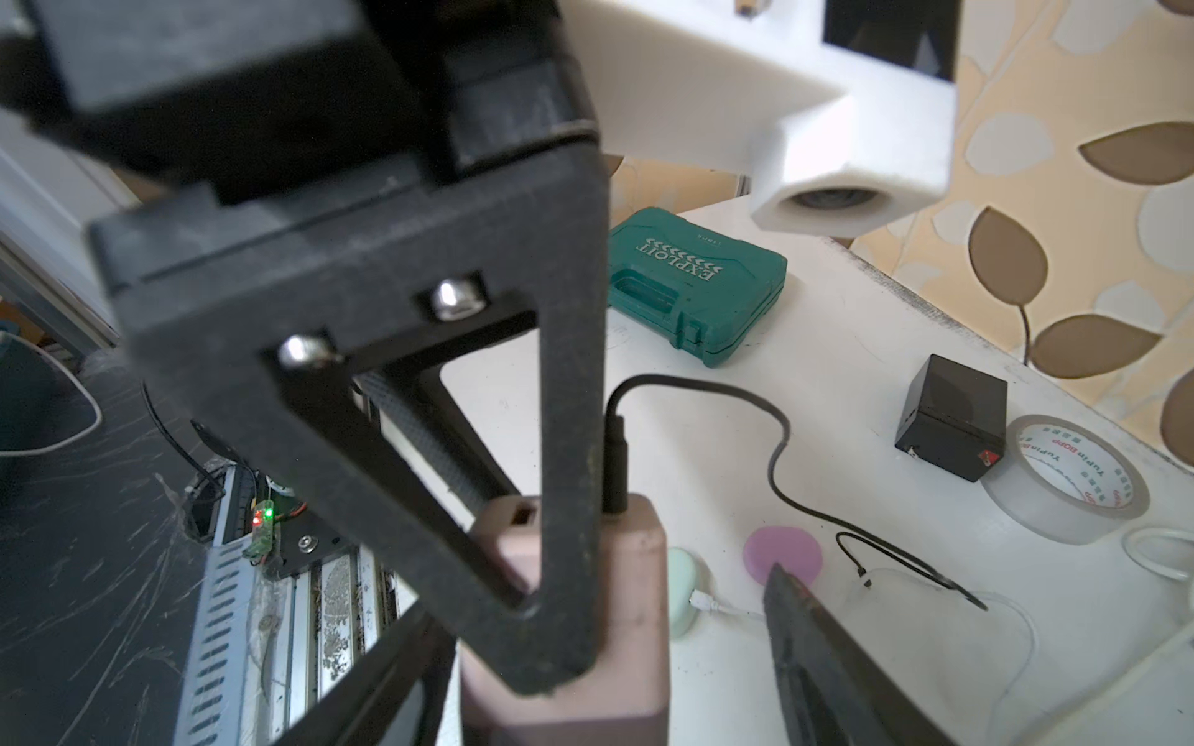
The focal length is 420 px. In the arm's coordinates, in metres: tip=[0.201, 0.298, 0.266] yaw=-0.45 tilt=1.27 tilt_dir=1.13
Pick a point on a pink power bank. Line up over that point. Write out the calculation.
Pink power bank: at (636, 582)
Spot straight below the gripper: (609, 603)
Error right in the picture ~ 0.006 m
Error up in the picture ~ -0.003 m
Picture right, in the arm's axes = (cos(yaw), sin(yaw)) = (cos(-0.45), sin(-0.45)) = (0.900, -0.435)
Picture up, in the arm's axes = (-sin(yaw), cos(yaw)) = (0.435, 0.900)
Move = error right * picture right + error up * picture up = 0.006 * (0.900, -0.435) + (-0.003) * (0.435, 0.900) = (0.004, -0.005) m
Target = tip + move = (0.201, 0.298) + (0.004, -0.005) = (0.205, 0.293) m
Distance to move = sqrt(0.004**2 + (-0.005)**2) = 0.006 m
Lined up already (within 0.02 m)? 0.006 < 0.02, so yes
